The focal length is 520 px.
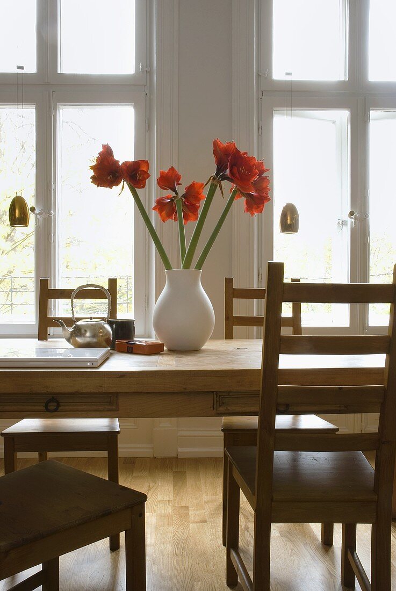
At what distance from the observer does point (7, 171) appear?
3.09 meters

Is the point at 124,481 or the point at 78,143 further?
the point at 78,143

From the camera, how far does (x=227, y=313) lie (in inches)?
90.6

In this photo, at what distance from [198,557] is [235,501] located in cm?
39

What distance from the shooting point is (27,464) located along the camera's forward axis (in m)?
2.83

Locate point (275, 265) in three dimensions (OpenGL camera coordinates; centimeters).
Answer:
(17, 7, -112)

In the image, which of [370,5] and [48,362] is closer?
[48,362]

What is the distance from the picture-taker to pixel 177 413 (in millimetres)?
1348

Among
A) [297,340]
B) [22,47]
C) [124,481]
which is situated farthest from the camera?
[22,47]

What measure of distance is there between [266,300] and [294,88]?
2.38 metres

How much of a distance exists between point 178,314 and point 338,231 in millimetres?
1818

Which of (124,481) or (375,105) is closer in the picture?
(124,481)

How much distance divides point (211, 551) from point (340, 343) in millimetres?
1143

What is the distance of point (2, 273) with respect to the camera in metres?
3.10

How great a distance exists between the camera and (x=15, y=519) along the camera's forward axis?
1.05 meters

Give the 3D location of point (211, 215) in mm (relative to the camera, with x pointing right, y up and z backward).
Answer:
(78, 463, -2988)

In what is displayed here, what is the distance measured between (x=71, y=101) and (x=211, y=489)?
7.58 feet

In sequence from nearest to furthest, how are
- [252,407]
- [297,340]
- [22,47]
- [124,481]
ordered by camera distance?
[297,340] → [252,407] → [124,481] → [22,47]

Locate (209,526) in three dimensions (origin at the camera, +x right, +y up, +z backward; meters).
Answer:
(0.05, -0.93, -2.09)

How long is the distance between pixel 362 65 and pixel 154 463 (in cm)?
266

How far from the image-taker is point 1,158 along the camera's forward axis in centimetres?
309

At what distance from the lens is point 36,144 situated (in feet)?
10.1

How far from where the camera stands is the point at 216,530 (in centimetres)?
205
